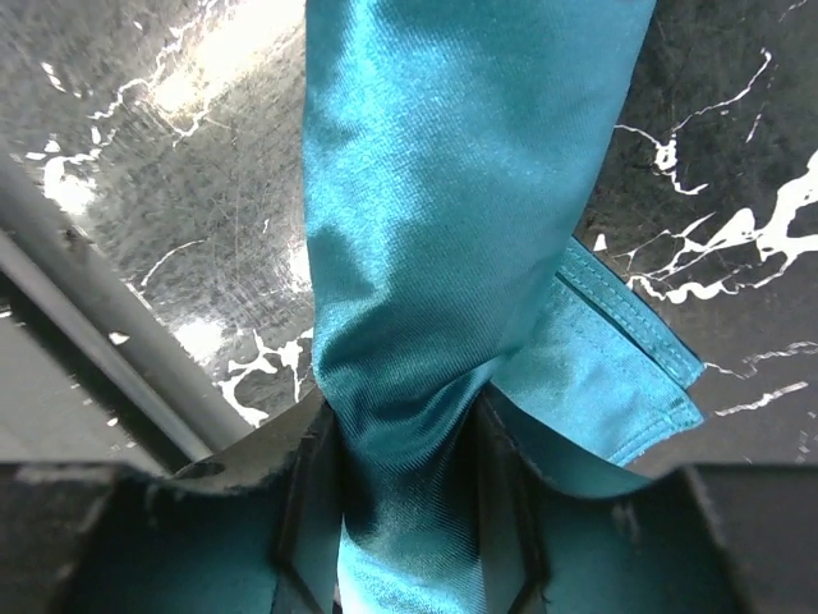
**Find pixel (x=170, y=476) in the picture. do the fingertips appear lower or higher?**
Higher.

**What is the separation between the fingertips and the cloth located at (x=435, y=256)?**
6 centimetres.

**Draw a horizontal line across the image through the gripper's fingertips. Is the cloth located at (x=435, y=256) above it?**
Yes.

